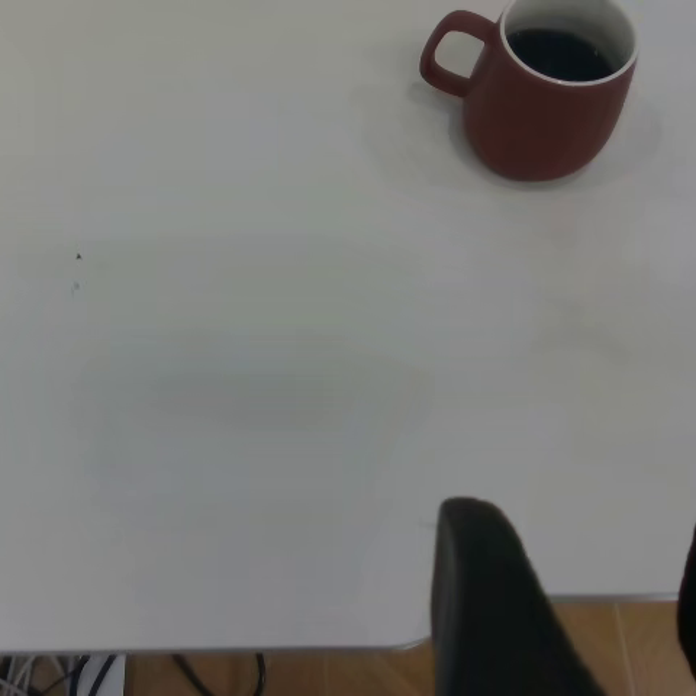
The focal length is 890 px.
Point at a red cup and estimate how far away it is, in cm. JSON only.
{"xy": [540, 94], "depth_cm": 51.1}
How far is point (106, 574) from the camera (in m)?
0.470
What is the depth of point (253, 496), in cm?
48.6
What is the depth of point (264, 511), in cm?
48.2
